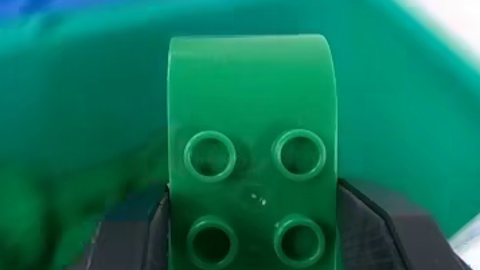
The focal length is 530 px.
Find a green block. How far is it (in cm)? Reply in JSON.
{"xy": [249, 177], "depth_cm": 9.4}
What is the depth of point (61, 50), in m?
0.149
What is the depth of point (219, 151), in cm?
9.4
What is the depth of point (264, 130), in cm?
9.4
